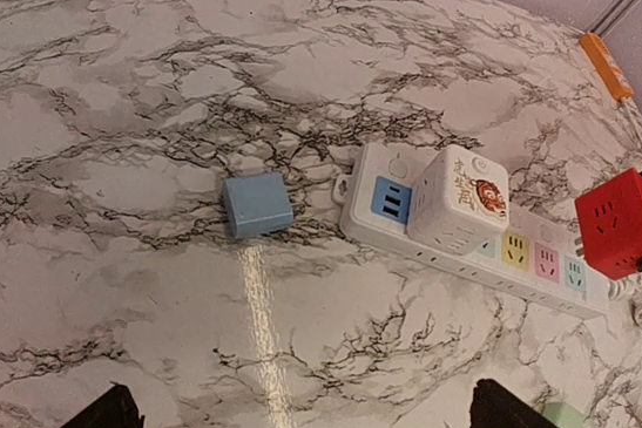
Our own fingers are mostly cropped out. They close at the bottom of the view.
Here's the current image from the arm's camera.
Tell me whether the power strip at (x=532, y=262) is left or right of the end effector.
right
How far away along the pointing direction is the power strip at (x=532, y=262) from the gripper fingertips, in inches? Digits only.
7.9
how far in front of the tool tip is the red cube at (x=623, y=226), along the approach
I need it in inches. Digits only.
5.1
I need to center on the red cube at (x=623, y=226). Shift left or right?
right
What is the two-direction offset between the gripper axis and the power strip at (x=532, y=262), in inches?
right 8.1, then down 3.5
